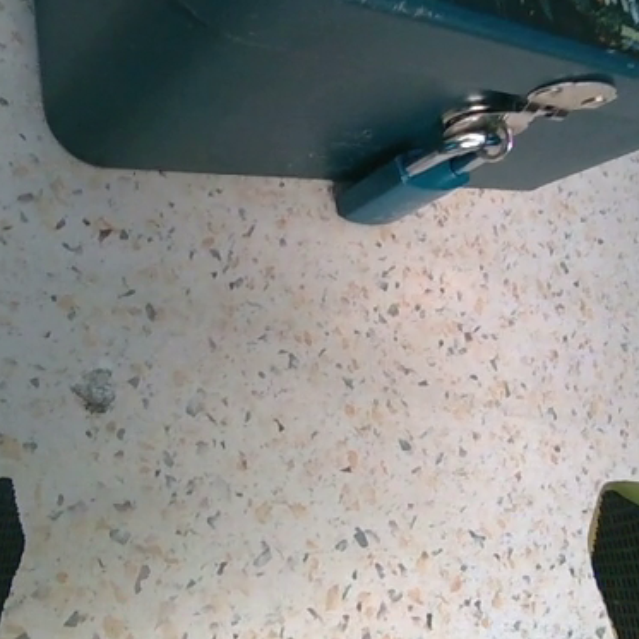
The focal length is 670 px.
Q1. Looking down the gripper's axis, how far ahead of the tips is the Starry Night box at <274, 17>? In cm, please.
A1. 2.7 cm

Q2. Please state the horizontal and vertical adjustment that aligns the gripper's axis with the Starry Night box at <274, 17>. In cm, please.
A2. 0.4 cm to the left and 6.2 cm up

